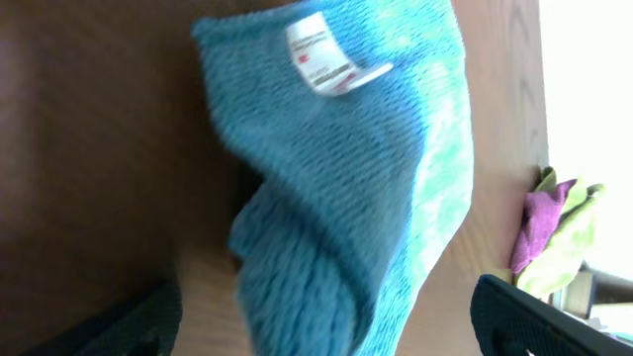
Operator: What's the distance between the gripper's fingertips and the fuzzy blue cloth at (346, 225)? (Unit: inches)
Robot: Approx. 1.2 in
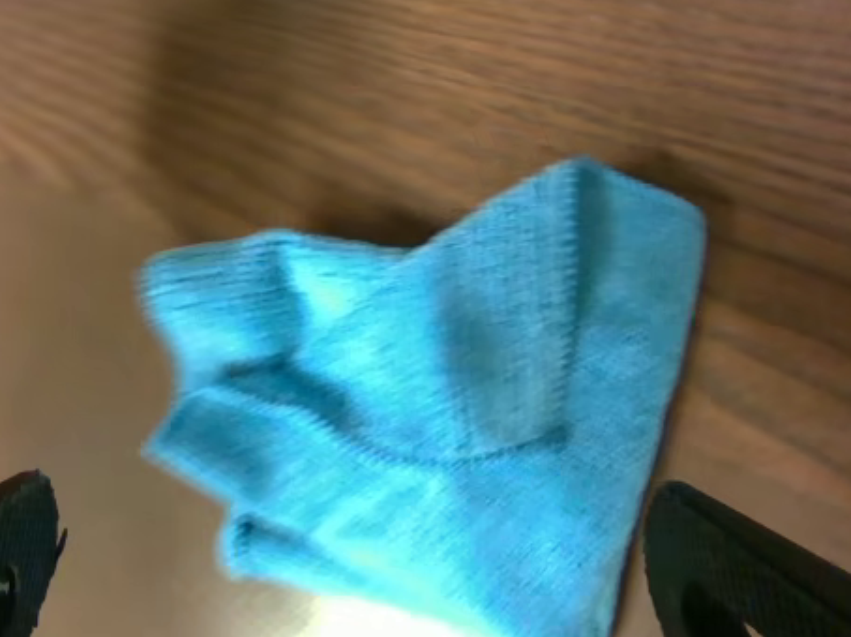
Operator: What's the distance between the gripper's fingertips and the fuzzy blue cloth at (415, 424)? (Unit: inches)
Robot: Approx. 3.4 in
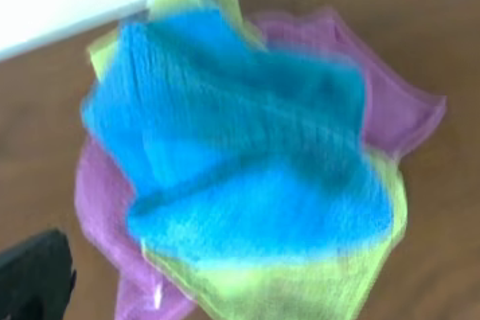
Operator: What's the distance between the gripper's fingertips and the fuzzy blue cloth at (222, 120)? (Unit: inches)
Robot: Approx. 5.2 in
